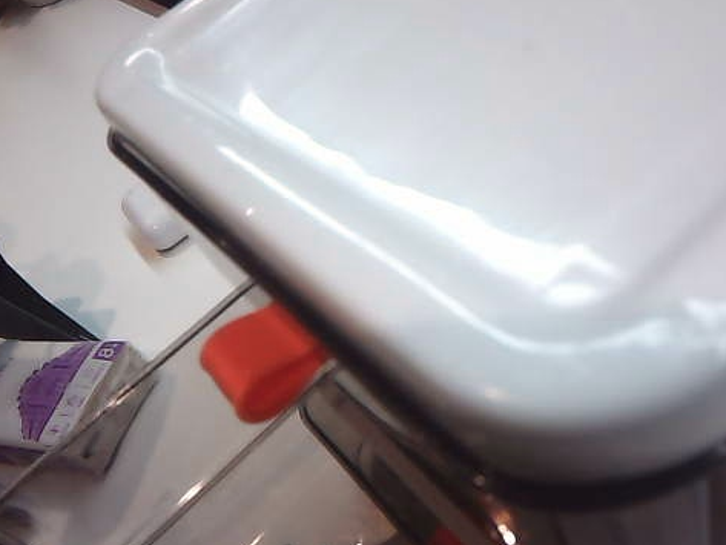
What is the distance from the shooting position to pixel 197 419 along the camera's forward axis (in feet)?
0.950

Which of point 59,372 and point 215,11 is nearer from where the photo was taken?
point 215,11

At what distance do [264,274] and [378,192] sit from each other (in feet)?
0.056

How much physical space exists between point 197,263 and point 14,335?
0.092m

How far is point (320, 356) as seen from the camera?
0.107 metres

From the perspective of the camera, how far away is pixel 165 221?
1.218 feet

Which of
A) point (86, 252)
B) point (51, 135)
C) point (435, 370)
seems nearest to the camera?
point (435, 370)

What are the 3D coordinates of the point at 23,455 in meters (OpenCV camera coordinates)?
(-0.139, 0.075, 0.285)

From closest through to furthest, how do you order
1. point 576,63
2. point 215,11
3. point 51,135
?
1. point 576,63
2. point 215,11
3. point 51,135

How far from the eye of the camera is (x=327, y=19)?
0.375 ft

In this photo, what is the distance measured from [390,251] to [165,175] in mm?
48

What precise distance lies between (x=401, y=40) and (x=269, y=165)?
2.8cm

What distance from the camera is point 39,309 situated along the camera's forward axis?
32.6 centimetres

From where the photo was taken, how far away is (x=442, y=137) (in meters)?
0.082

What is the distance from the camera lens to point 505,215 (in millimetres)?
69

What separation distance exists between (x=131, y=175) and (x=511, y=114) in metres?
0.413

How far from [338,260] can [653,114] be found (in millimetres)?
35

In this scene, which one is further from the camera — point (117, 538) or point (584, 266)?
point (117, 538)

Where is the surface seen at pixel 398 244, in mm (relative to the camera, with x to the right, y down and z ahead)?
(4, -3, 72)

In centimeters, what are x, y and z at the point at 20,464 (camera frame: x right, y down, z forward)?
(-14.7, 8.2, 29.9)

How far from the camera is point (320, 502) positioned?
0.790 ft

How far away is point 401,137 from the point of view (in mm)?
85

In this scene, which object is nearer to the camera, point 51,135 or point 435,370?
point 435,370
